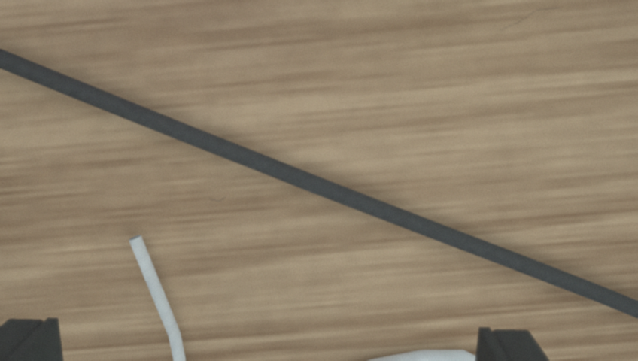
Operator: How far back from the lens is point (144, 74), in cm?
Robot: About 14.8 centimetres.
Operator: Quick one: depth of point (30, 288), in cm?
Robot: About 16.3 centimetres.
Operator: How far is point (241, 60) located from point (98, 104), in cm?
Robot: About 4.1 centimetres.
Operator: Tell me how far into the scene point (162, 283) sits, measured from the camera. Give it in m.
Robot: About 0.163 metres.
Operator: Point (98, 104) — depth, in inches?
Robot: About 5.7 inches.
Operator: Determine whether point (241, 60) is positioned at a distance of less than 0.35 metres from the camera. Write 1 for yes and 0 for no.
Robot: 1
